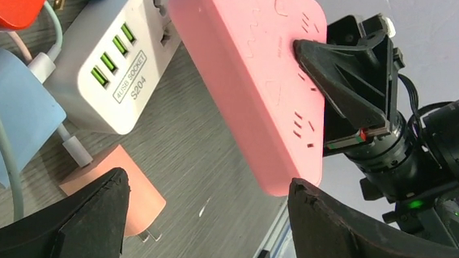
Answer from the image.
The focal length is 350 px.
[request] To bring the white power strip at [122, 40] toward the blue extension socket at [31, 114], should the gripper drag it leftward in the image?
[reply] yes
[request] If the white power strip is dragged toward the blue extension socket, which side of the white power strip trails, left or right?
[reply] right
